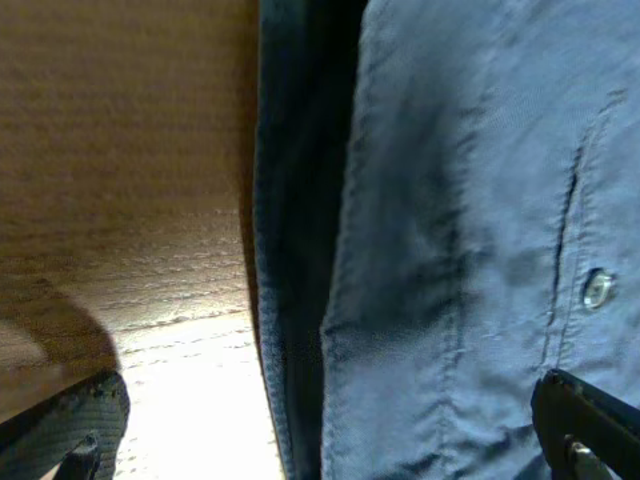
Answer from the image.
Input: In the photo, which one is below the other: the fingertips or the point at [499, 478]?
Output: the point at [499, 478]
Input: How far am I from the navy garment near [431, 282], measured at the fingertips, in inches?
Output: 1.5 in
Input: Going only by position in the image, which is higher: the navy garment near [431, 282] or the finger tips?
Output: the navy garment near [431, 282]
